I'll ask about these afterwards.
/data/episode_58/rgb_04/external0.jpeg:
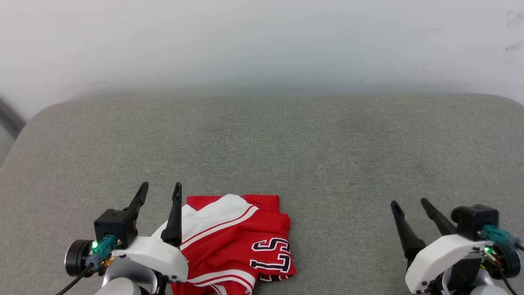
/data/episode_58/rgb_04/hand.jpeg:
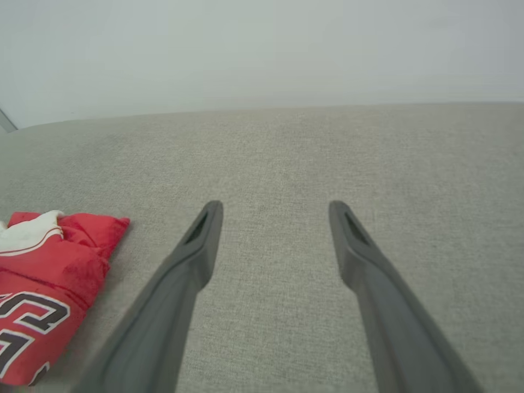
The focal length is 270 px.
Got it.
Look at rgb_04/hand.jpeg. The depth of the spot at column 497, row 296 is 177 mm.
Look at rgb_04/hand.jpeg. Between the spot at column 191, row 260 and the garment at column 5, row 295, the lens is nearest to the spot at column 191, row 260.
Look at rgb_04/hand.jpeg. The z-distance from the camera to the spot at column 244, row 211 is 266 mm.
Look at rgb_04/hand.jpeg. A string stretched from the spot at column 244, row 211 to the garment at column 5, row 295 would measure 193 mm.
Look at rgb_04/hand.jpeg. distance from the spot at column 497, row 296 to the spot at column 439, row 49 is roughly 470 mm
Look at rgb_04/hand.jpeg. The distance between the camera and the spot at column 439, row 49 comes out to 459 mm.
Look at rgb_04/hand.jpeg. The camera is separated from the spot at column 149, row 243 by 259 mm.
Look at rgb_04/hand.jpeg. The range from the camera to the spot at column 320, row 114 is 392 mm.
